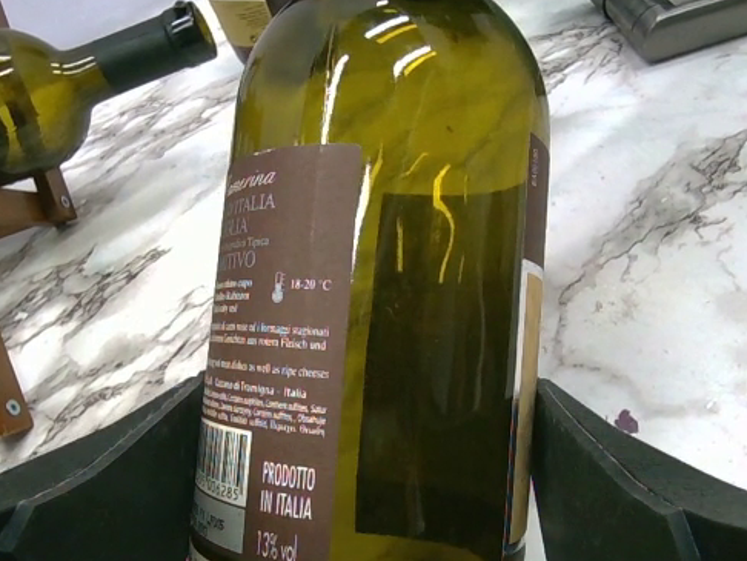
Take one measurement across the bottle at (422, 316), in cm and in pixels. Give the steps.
Actual size ≈ 6.6 cm
Edge pixels: (215, 299), (538, 326)
Size in pixels = sqrt((538 - 215)^2 + (326 - 299)^2) = 324 px
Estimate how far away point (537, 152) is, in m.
0.126
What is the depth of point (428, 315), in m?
0.108
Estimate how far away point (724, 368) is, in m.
0.217
